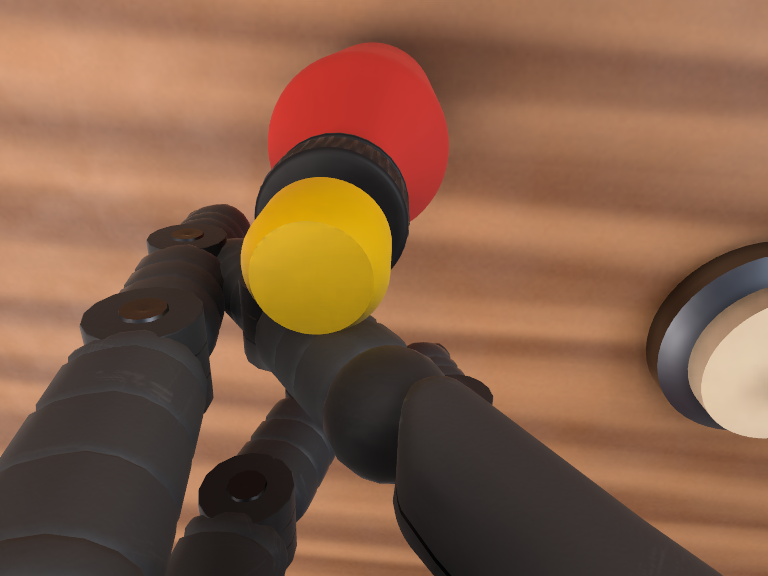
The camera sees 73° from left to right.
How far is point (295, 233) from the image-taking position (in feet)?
0.231

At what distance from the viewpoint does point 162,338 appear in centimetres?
7.5

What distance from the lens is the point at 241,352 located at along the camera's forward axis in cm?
28.7

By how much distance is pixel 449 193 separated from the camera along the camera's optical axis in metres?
0.243

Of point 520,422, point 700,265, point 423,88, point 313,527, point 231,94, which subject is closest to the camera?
point 423,88

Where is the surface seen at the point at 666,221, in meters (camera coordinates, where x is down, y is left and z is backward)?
(-0.031, -0.132, -0.245)

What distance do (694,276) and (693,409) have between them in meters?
0.072

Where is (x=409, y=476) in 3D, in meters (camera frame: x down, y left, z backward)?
(0.021, -0.003, -0.059)

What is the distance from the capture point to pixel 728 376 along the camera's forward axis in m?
0.239

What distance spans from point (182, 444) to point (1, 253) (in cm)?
26.4

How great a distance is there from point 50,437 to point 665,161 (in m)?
0.250

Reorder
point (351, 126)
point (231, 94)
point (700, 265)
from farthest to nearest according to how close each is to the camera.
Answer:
1. point (700, 265)
2. point (231, 94)
3. point (351, 126)

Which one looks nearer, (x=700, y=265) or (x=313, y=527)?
(x=700, y=265)

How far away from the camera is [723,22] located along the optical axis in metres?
0.208

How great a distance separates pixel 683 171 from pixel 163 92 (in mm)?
232

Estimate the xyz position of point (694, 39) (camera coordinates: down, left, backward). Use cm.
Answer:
(-10.0, -12.5, -21.1)

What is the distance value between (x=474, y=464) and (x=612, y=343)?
24.7 cm

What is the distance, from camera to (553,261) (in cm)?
25.6

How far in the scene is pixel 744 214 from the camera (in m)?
0.243

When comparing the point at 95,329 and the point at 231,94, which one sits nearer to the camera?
the point at 95,329

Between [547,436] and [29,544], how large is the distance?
11.72 inches

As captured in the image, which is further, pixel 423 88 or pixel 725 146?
pixel 725 146

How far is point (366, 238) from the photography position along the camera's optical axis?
0.236 ft
